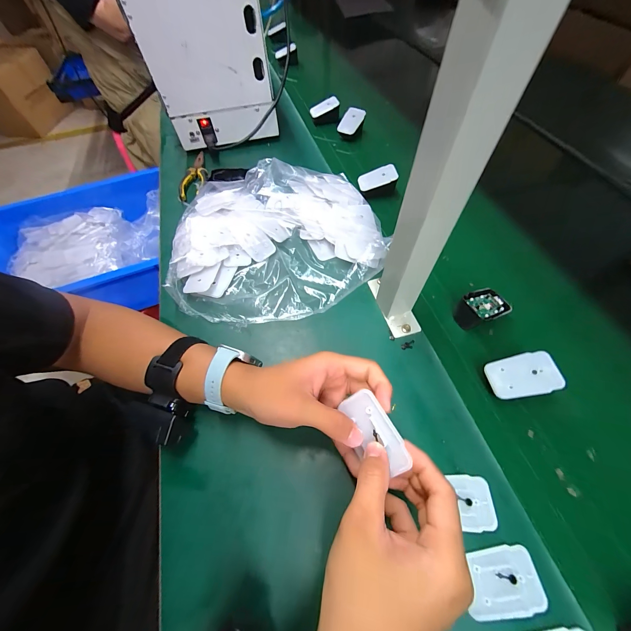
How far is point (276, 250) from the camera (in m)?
0.403
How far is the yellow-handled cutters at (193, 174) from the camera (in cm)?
55.8
